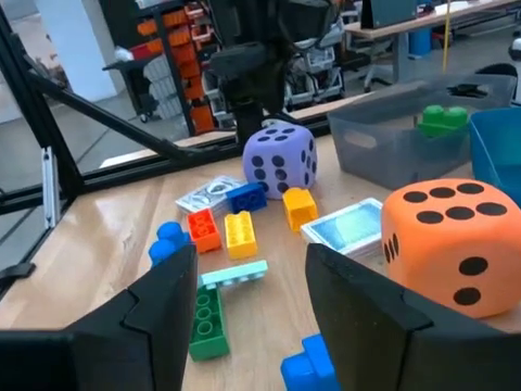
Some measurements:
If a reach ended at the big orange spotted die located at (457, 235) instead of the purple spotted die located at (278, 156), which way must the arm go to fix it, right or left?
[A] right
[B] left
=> B
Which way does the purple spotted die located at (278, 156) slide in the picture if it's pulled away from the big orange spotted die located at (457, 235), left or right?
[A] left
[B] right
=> A
